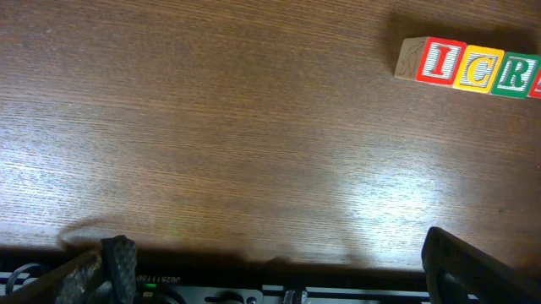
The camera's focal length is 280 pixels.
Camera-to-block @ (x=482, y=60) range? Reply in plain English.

Along the camera's viewing axis, the block @ (x=482, y=60) is 7.5 inches out.

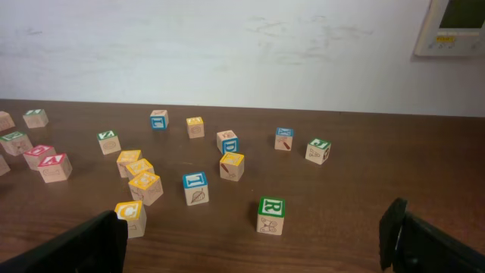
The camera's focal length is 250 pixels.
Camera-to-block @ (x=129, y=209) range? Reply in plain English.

Along the camera's viewing axis, the block @ (x=129, y=209) is 11.3 inches out.

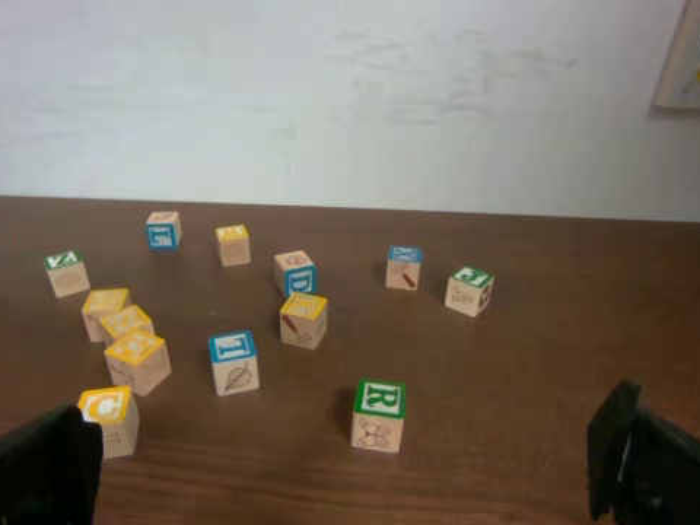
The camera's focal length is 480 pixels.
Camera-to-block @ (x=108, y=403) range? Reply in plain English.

Along the camera's viewing axis, the block @ (x=108, y=403) is 11.3 inches out.

